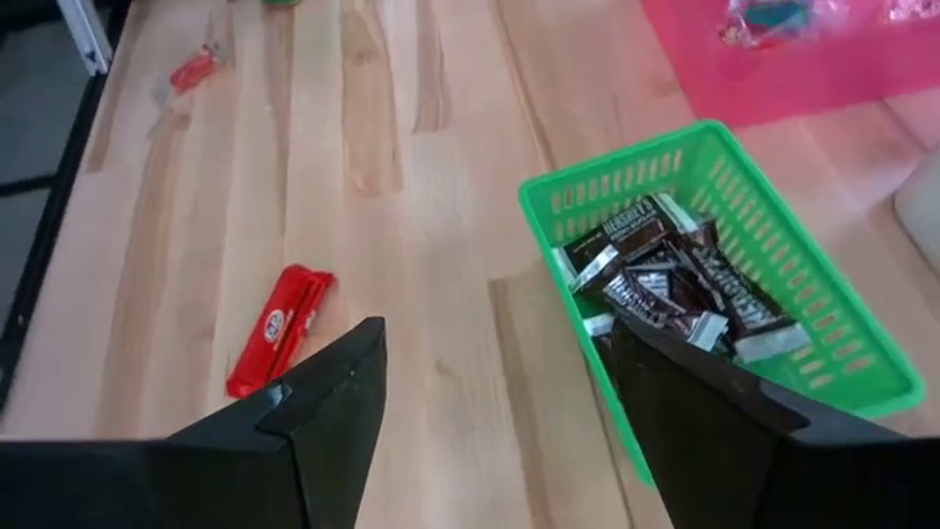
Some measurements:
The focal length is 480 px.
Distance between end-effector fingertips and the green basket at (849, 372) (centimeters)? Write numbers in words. Eighteen centimetres
